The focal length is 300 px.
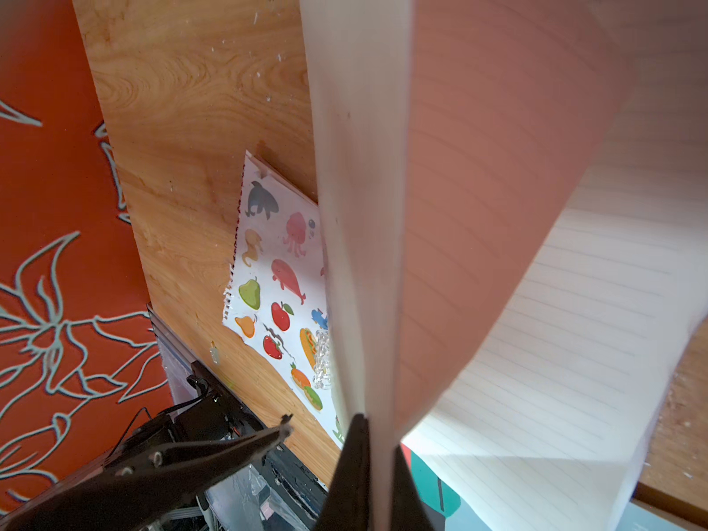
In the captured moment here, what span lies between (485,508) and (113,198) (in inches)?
27.01

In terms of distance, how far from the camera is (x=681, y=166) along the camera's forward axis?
9.4cm

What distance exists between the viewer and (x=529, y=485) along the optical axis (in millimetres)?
161

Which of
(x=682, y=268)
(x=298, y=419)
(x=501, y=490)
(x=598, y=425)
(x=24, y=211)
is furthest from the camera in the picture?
(x=24, y=211)

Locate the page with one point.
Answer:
(484, 184)

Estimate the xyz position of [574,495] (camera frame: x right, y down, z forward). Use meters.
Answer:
(0.113, 0.110, 0.147)

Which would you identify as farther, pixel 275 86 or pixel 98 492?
pixel 275 86

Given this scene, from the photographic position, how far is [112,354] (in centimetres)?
63.3

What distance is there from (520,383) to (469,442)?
0.185ft

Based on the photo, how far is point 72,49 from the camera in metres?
0.48

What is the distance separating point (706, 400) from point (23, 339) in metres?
0.81

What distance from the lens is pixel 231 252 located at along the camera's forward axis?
33.4cm

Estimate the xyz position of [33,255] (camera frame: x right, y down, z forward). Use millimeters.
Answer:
(-515, -16, 513)

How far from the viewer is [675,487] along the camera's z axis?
4.76 inches

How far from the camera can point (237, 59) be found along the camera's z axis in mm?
238

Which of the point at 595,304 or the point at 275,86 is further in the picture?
the point at 275,86

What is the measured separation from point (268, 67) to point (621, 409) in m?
0.28

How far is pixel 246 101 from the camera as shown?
0.24 meters
